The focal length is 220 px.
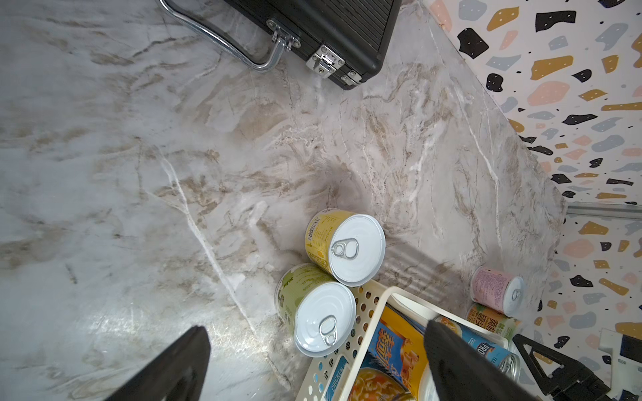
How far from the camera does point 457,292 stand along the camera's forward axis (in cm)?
44.9

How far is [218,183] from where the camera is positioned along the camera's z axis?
0.751 feet

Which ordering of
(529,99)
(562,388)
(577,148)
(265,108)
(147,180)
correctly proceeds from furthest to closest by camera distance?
(577,148) → (529,99) → (562,388) → (265,108) → (147,180)

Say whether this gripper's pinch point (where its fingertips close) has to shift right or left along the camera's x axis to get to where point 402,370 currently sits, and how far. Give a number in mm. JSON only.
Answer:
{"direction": "right", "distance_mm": 82}

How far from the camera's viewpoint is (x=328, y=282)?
231mm

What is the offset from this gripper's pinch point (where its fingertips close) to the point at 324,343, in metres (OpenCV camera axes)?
(0.008, 0.083, 0.142)

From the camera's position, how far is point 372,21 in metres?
0.220

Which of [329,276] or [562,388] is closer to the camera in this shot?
[329,276]

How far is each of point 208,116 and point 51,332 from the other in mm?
214

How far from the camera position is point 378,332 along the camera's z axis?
24.9 cm

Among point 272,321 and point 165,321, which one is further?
point 272,321

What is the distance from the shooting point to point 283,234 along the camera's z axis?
0.267 metres

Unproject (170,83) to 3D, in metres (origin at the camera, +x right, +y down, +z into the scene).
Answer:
(-0.132, -0.105, 0.202)

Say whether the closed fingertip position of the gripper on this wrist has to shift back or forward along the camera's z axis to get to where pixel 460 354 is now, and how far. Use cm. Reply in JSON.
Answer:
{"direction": "back", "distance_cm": 2.1}

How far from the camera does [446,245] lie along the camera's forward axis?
415mm

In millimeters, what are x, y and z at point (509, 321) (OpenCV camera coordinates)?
(359, 197, 419)

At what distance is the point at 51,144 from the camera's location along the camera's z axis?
17.3 cm

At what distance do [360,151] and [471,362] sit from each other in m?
0.262

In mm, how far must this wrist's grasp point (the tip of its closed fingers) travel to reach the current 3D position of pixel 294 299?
142

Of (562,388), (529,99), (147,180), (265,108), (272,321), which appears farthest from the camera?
(529,99)

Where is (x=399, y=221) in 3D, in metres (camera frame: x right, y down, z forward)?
(0.128, 0.018, 0.353)

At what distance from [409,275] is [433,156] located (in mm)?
189

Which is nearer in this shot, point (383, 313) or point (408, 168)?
point (383, 313)

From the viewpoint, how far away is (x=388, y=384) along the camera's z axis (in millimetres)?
236

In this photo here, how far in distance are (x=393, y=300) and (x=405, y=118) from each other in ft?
0.795

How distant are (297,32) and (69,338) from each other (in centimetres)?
32.1
